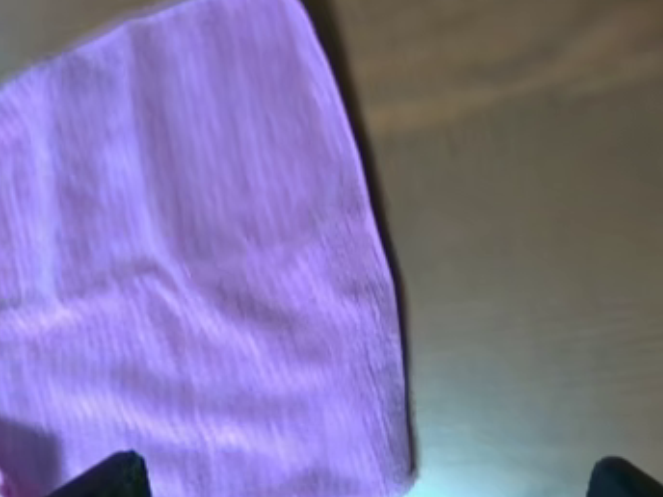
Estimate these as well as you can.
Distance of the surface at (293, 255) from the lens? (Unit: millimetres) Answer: It's about 335 mm away.
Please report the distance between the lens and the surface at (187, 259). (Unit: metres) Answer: I'd say 0.36 m.
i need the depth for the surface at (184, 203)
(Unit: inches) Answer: Its depth is about 14 in.
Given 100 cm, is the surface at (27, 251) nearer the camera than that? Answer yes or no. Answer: yes
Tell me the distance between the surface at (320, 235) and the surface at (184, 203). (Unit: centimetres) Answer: About 9 cm apart.
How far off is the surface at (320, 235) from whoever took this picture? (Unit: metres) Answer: I'd estimate 0.33 m.
